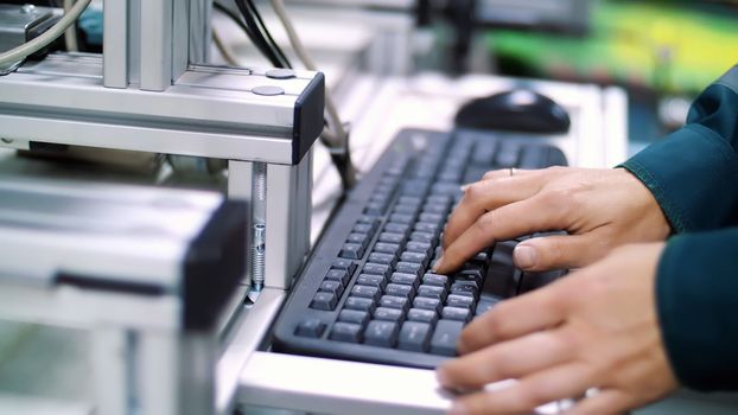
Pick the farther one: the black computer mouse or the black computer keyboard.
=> The black computer mouse.
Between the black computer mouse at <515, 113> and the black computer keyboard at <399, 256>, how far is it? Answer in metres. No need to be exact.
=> 0.4 m.
